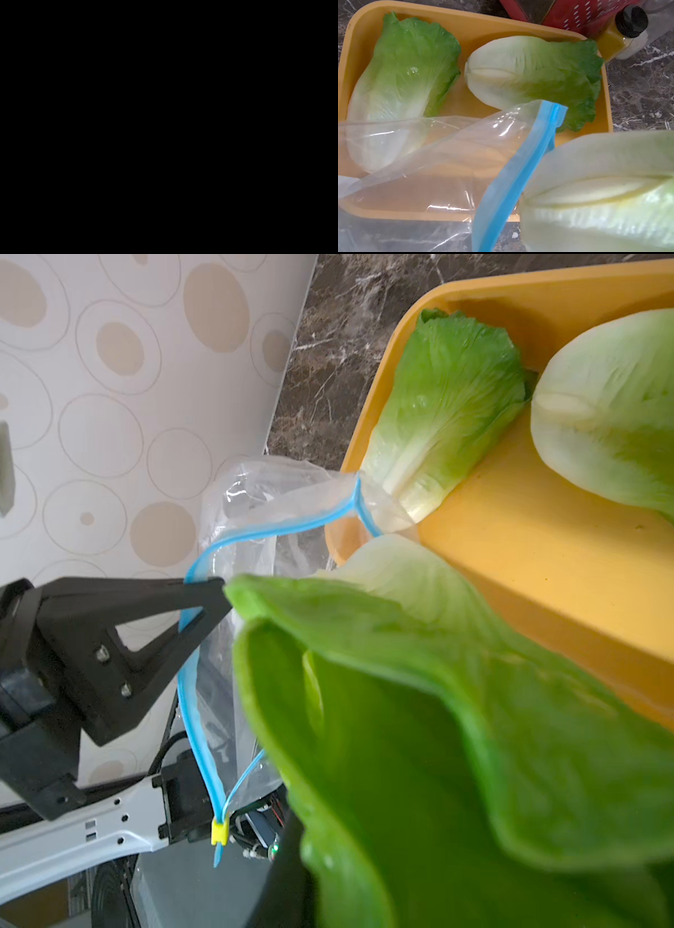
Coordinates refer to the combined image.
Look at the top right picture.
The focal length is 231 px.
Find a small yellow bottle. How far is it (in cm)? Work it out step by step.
Pixel: (624, 33)
Edge pixels: (609, 21), (630, 42)
Size in pixels = sqrt((630 - 609)**2 + (42 - 21)**2) = 30 px
Actual size ~ 4.2 cm
Distance = focal length * actual size / size in pixels = 231 * 4.2 / 30 = 32.3 cm
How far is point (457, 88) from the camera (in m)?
0.36
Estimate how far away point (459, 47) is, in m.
0.29
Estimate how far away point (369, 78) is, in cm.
26.0
